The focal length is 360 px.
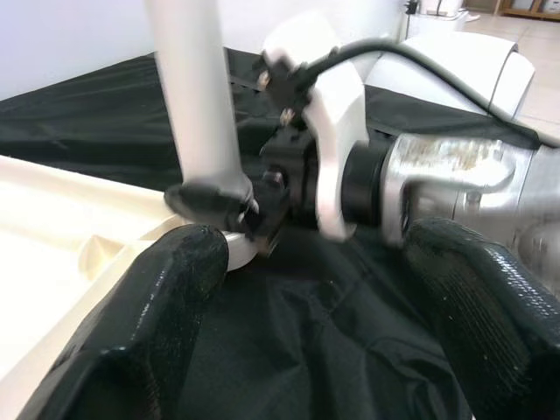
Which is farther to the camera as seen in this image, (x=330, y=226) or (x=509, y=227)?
(x=330, y=226)

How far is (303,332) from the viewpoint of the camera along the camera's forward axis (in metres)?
0.243

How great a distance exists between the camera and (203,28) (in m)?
0.198

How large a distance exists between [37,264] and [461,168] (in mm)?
300

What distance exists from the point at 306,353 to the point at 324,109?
15.4cm

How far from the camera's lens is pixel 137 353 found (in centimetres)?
5.5

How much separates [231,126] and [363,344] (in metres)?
0.167

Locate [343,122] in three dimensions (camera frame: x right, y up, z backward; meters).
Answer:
(0.029, 0.043, -0.178)

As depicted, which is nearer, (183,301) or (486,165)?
(183,301)

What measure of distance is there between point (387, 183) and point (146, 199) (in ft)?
0.627

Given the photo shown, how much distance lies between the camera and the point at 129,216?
29.2cm

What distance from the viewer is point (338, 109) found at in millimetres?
174

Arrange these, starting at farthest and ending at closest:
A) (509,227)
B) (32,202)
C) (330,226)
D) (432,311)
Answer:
(32,202)
(330,226)
(509,227)
(432,311)

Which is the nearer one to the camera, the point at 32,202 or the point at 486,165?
the point at 486,165

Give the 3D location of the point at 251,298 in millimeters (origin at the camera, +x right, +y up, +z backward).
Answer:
(-25, -67, -265)

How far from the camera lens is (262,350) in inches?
9.23

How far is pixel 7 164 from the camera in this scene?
1.107ft

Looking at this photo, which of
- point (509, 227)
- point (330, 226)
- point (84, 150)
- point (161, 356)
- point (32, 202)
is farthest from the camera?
point (84, 150)

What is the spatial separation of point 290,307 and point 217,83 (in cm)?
16.0

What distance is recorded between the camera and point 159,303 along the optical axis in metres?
0.062

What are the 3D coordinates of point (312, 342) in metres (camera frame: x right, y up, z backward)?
(0.019, -0.089, -0.237)

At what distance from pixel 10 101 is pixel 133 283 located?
0.618 m

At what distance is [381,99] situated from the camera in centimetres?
56.6
